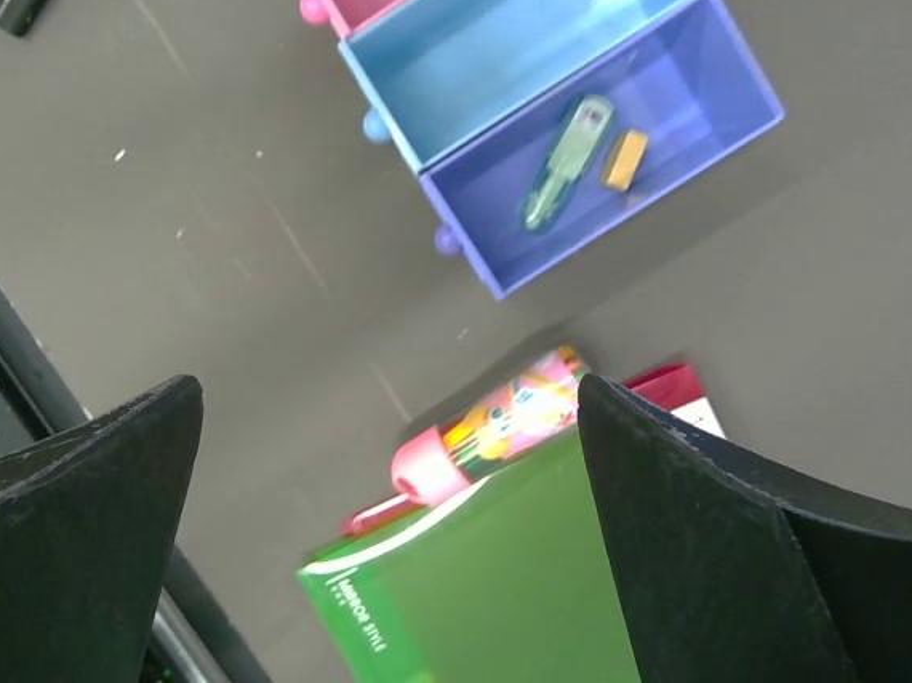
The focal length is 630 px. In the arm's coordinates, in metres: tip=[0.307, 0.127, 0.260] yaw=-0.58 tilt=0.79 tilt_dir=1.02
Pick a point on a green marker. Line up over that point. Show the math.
Green marker: at (573, 154)
Going straight down, the gripper lands at: (403, 304)
Offset right in the image ≈ 0.098 m
Offset up in the image ≈ 0.092 m
Image right, in the arm's axes = (cos(yaw), sin(yaw)) = (cos(-0.58), sin(-0.58)) = (0.836, -0.548)
Image up, in the arm's axes = (-sin(yaw), cos(yaw)) = (0.548, 0.836)
Move = offset right × image right + offset up × image up = 0.098 × (0.836, -0.548) + 0.092 × (0.548, 0.836) = (0.132, 0.023) m
Target = tip + move = (0.307, 0.127) + (0.132, 0.023) = (0.439, 0.150) m
Distance to move = √(0.132² + 0.023²) = 0.134 m
Already lined up (within 0.02 m)? 0.134 ≥ 0.02, so no
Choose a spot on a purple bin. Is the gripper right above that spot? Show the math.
Purple bin: at (687, 83)
Going straight down, the gripper lands at: (403, 304)
Offset right in the image ≈ 0.166 m
Offset up in the image ≈ 0.134 m
Image right, in the arm's axes = (cos(yaw), sin(yaw)) = (cos(-0.58), sin(-0.58)) = (0.836, -0.548)
Image up, in the arm's axes = (-sin(yaw), cos(yaw)) = (0.548, 0.836)
Move = offset right × image right + offset up × image up = 0.166 × (0.836, -0.548) + 0.134 × (0.548, 0.836) = (0.212, 0.021) m
Target = tip + move = (0.307, 0.127) + (0.212, 0.021) = (0.519, 0.148) m
Distance to move = √(0.212² + 0.021²) = 0.213 m
Lined up (within 0.02 m)? 0.213 ≥ 0.02, so no
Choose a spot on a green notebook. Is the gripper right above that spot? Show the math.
Green notebook: at (485, 587)
Going straight down, the gripper lands at: (403, 304)
Offset right in the image ≈ 0.055 m
Offset up in the image ≈ -0.183 m
Image right, in the arm's axes = (cos(yaw), sin(yaw)) = (cos(-0.58), sin(-0.58)) = (0.836, -0.548)
Image up, in the arm's axes = (-sin(yaw), cos(yaw)) = (0.548, 0.836)
Move = offset right × image right + offset up × image up = 0.055 × (0.836, -0.548) + (-0.183) × (0.548, 0.836) = (-0.054, -0.183) m
Target = tip + move = (0.307, 0.127) + (-0.054, -0.183) = (0.253, -0.056) m
Distance to move = √((-0.054)² + (-0.183)²) = 0.191 m
Lined up (within 0.02 m)? 0.191 ≥ 0.02, so no
